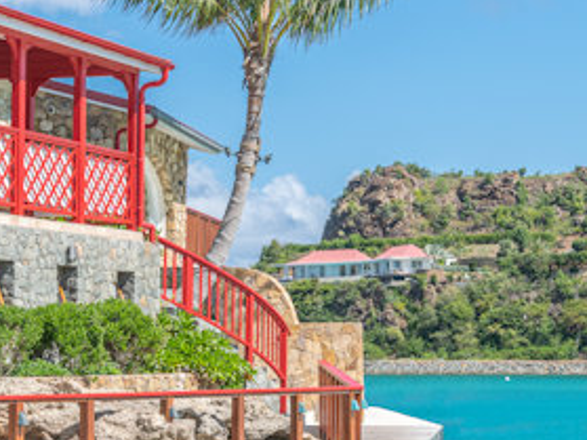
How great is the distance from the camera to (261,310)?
2151 centimetres

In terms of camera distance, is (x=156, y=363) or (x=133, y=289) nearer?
(x=156, y=363)

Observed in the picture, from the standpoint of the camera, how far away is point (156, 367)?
15.6m

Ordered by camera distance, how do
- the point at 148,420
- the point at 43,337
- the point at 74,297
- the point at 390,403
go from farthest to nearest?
1. the point at 390,403
2. the point at 74,297
3. the point at 43,337
4. the point at 148,420

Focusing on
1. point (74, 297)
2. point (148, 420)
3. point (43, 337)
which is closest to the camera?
point (148, 420)

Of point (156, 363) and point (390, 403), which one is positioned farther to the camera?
point (390, 403)

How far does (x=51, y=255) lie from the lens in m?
17.6

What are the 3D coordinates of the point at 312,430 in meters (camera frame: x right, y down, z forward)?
(0.24, 2.62, 17.24)

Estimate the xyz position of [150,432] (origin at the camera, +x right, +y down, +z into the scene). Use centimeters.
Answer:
(-129, 194, 1279)

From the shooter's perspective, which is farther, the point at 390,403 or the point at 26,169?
the point at 390,403

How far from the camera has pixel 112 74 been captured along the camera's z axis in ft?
66.0

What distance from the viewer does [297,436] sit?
1397 centimetres

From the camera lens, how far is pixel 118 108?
22.8 meters

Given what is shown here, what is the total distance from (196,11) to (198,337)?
930 cm

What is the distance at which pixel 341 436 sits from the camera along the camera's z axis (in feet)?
49.5

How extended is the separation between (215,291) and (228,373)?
236 inches

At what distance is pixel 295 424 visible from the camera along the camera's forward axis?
13.9m

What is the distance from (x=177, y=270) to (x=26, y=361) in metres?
8.03

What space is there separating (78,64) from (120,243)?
243cm

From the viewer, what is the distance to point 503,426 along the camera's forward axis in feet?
163

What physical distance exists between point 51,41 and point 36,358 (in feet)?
15.1

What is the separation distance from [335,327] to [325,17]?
231 inches

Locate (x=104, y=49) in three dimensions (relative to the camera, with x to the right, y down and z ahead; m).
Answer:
(-2.50, -2.27, 18.95)
